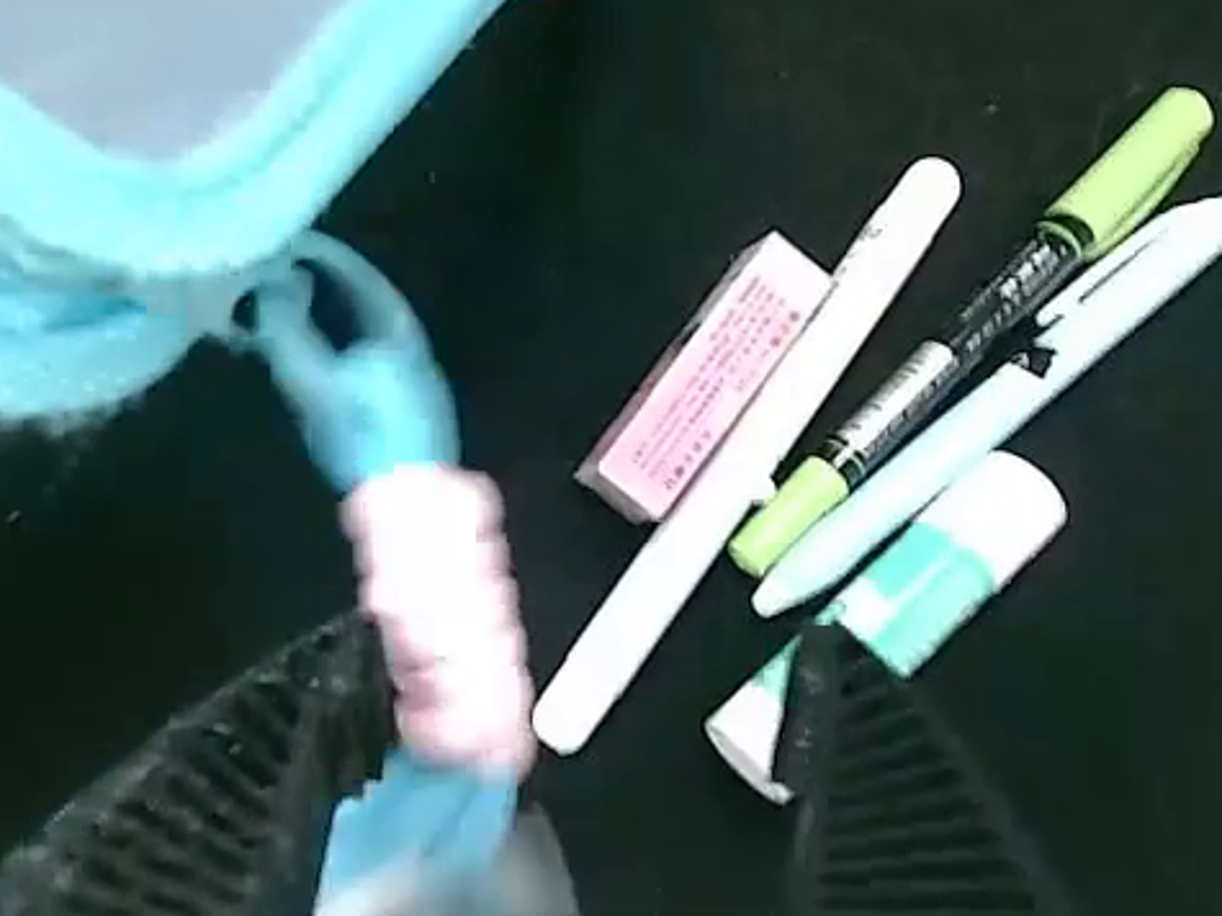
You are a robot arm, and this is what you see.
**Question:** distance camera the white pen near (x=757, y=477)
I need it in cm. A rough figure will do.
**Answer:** 23 centimetres

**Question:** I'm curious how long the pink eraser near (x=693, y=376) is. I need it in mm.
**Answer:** 61 millimetres

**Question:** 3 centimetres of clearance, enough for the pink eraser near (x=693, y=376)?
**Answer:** Yes

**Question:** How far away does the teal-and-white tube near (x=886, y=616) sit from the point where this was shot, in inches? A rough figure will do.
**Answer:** 9 inches

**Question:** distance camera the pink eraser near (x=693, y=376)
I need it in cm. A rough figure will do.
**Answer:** 23 centimetres

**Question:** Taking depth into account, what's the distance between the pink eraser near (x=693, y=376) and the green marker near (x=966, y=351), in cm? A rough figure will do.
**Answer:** 6 centimetres

